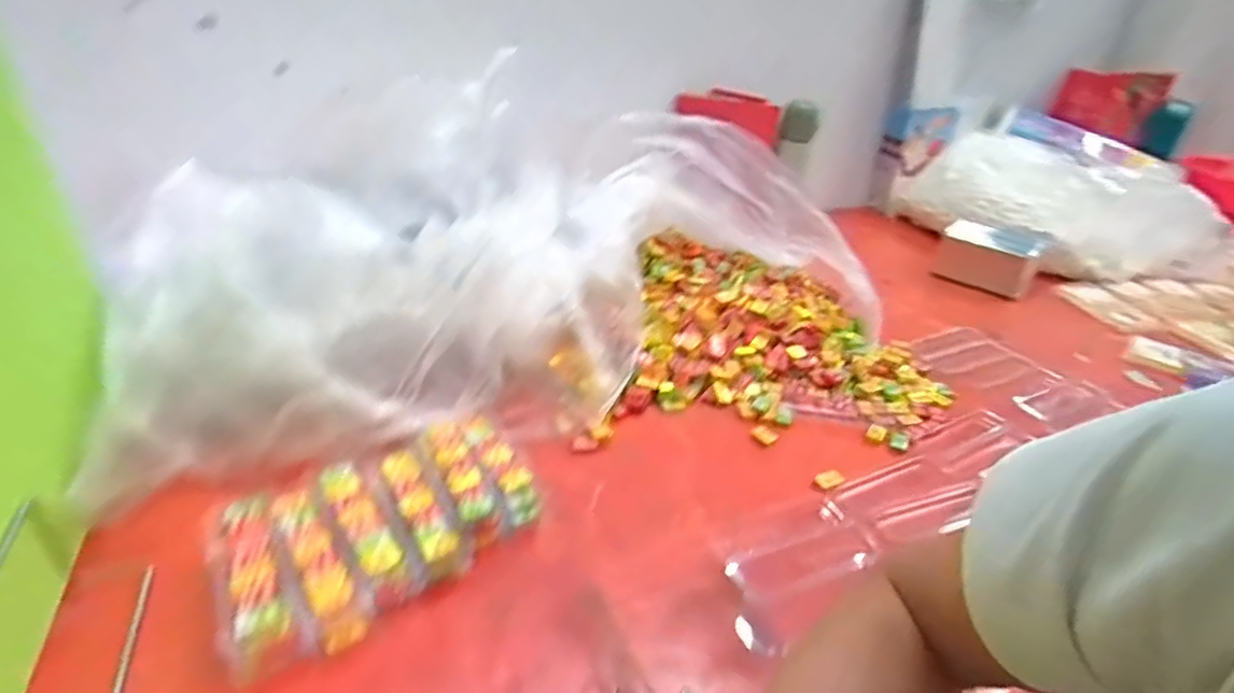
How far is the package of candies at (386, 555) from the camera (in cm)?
49.5
